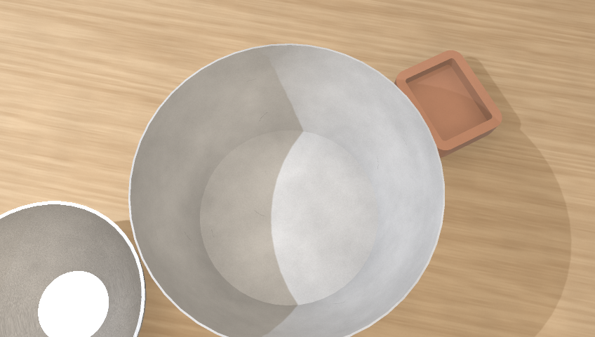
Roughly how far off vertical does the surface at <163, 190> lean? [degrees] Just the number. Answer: 16
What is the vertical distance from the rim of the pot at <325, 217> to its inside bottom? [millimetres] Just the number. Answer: 89
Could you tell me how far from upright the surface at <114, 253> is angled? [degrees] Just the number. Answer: 43
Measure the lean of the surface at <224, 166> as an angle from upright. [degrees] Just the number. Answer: 90
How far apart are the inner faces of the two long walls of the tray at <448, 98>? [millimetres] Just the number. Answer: 47
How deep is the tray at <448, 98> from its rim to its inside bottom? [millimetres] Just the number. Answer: 11
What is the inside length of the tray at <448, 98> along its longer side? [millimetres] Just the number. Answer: 61
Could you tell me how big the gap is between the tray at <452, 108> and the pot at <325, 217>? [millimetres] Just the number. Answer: 45
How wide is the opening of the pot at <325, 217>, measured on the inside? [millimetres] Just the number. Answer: 189
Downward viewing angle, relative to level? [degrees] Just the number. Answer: 72
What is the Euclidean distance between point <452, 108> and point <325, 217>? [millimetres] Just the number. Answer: 142
